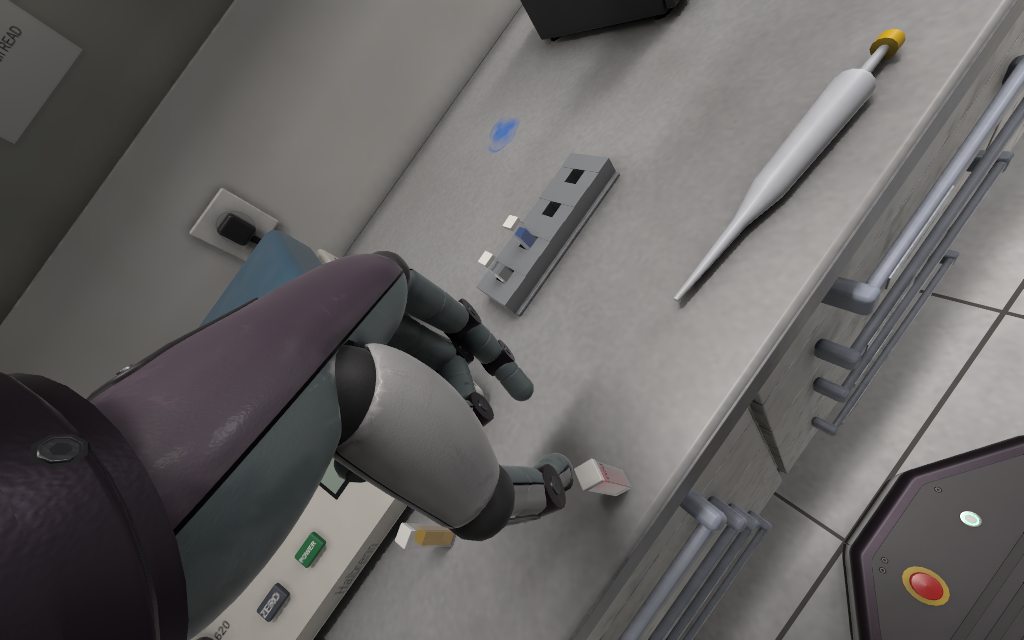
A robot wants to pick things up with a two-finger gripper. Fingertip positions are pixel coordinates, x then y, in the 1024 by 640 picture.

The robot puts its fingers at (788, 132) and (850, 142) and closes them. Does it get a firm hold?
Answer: Yes

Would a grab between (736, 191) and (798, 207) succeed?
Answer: Yes

